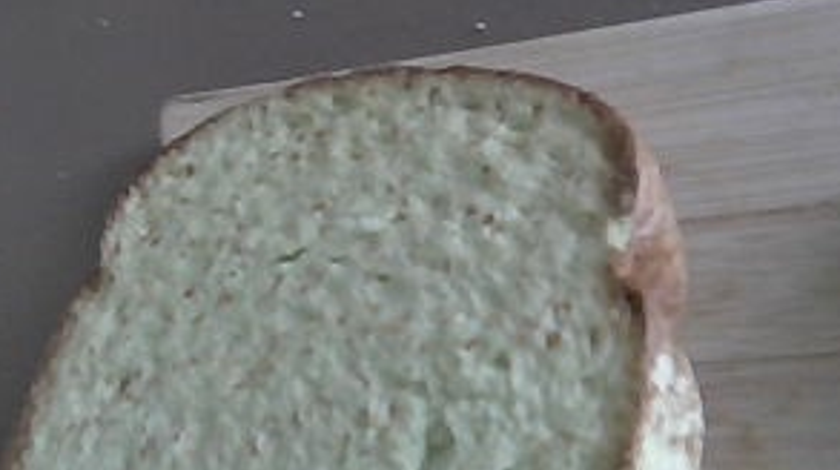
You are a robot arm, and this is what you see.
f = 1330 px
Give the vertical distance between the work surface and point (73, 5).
Its height is 0.0 cm.
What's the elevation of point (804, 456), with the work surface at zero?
It's 1.6 cm up.
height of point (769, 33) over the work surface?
Its height is 1.6 cm.
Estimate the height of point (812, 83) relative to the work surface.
It's 1.6 cm up.
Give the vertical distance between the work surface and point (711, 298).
Its height is 1.6 cm.
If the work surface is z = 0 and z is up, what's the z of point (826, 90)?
Its height is 1.6 cm.
